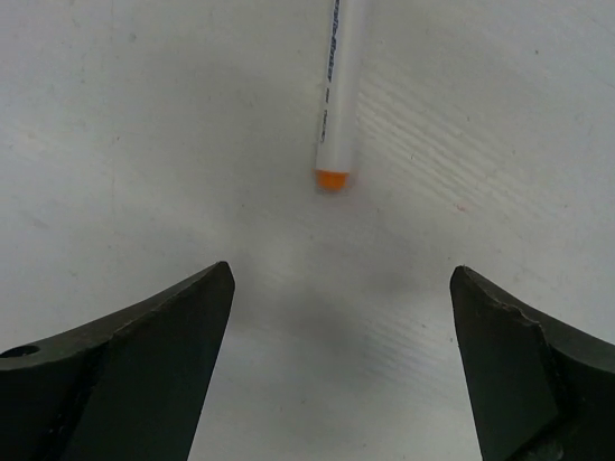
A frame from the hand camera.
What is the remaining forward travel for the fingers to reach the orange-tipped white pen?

about 6.4 centimetres

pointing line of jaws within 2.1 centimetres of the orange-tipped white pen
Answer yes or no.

no

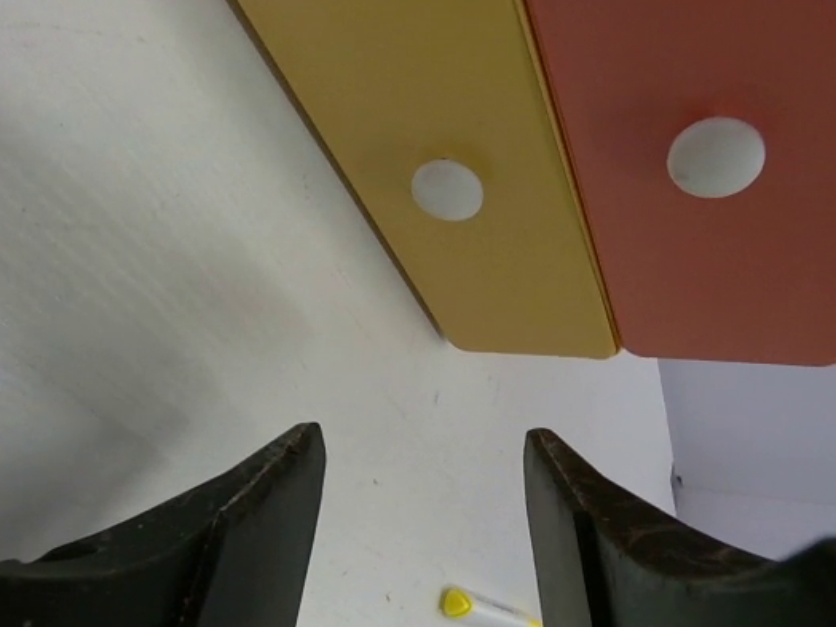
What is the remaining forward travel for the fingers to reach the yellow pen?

about 2.7 centimetres

